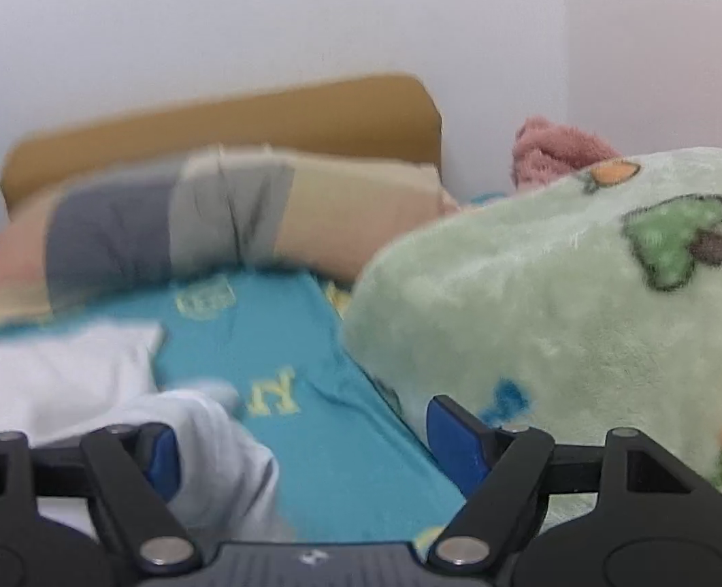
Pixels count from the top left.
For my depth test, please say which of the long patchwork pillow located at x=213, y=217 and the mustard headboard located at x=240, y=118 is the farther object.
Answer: The mustard headboard.
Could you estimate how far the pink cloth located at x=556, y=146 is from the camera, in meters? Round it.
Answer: 0.69 meters.
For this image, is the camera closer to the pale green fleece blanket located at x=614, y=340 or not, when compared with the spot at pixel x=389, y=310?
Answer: Yes.
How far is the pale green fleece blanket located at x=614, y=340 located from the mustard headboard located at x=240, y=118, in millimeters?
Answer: 760 millimeters.
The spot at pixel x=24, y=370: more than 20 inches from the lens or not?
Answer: No.
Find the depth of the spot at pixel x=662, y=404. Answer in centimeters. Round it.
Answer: 22 centimeters.
